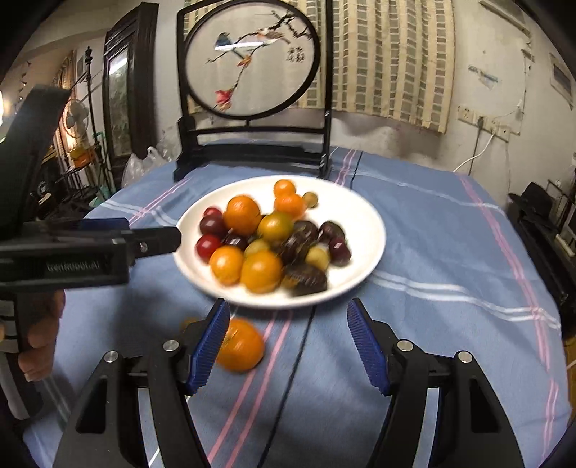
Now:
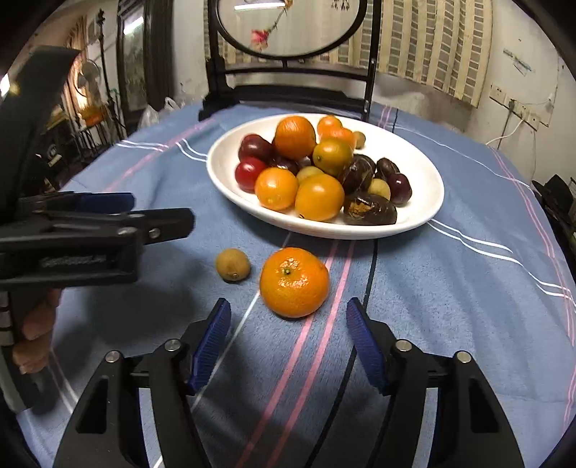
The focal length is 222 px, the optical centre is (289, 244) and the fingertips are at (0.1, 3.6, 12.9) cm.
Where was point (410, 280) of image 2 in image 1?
[343, 337]
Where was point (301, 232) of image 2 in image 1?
[245, 306]
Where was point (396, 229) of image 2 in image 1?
[330, 294]
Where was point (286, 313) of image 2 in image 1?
[231, 368]
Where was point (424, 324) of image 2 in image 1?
[353, 376]
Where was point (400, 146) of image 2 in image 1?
[350, 202]
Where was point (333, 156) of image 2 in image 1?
[273, 231]
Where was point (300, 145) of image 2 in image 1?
[245, 225]
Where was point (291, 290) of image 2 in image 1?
[232, 353]
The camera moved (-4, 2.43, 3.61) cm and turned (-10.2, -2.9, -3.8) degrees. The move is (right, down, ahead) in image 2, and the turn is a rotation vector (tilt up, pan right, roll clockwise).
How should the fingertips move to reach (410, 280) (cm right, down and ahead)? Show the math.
Match in image 1: (343, 337)
Lens distortion: too large to triangulate
Depth ≈ 14.8 cm
Right of the camera ≈ 9.1 cm
Down from the camera ≈ 2.7 cm
Offset = (right, down, depth) − fingertips = (9.1, 2.7, 14.8) − (0.1, 3.6, 12.9) = (9.0, -0.9, 1.9) cm
If I closed now, would that point be between the fingertips? no
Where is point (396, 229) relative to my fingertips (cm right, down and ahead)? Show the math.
Match in image 1: (330, 294)
Lens distortion: too large to triangulate
Depth ≈ 13.6 cm
Right of the camera ≈ 7.2 cm
Down from the camera ≈ -1.1 cm
Offset = (right, down, depth) − fingertips = (7.2, -1.1, 13.6) − (0.1, 3.6, 12.9) = (7.1, -4.7, 0.7) cm
If I closed now, would that point be between the fingertips? no
